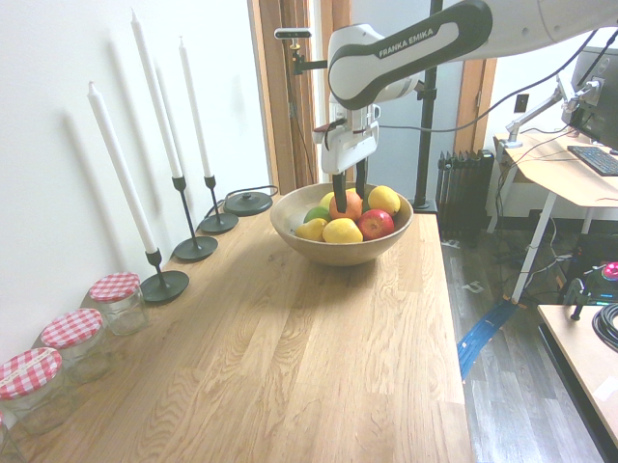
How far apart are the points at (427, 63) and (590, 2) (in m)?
0.181
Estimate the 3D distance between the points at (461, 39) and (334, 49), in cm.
26.3
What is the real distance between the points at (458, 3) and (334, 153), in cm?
30.2
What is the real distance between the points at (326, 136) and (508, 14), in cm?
32.5
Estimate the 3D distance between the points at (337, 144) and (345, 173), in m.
0.080
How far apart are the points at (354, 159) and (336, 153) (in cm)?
8.1
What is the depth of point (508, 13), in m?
0.467
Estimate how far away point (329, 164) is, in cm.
72.0
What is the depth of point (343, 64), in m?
0.585
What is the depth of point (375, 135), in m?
0.843
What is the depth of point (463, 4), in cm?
47.7
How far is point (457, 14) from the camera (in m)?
0.481
